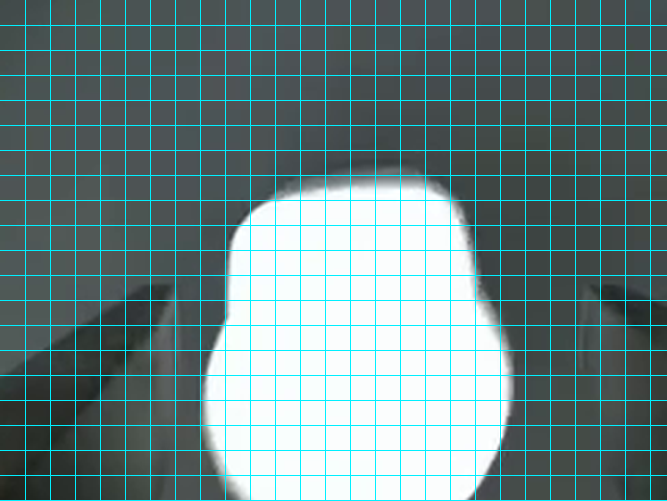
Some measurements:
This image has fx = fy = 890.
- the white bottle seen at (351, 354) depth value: 12.2 cm
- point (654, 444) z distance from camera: 8.9 cm
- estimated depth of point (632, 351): 9.2 cm
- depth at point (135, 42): 19.3 cm
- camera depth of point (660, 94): 19.3 cm
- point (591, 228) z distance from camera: 19.8 cm
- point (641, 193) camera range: 19.7 cm
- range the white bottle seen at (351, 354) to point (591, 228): 9.5 cm
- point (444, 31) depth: 19.2 cm
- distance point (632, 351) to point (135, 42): 13.8 cm
